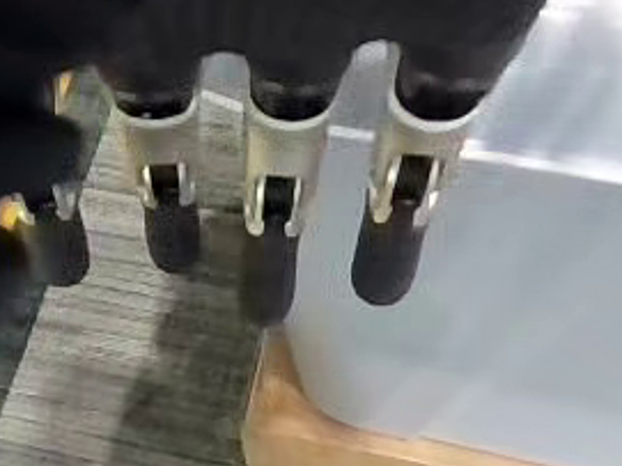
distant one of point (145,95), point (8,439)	Point (8,439).
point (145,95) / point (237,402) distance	51.3 cm.
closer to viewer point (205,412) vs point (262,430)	Point (262,430).
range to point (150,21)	8.8 cm.
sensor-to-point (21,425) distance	57.5 cm.
